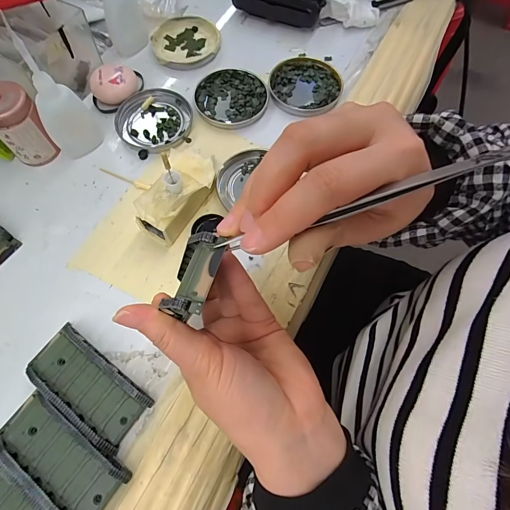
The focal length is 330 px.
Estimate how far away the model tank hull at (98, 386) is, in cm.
24.7
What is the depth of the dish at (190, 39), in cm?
39.0
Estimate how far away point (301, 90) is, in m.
0.356
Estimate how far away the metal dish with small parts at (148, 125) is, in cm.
34.7
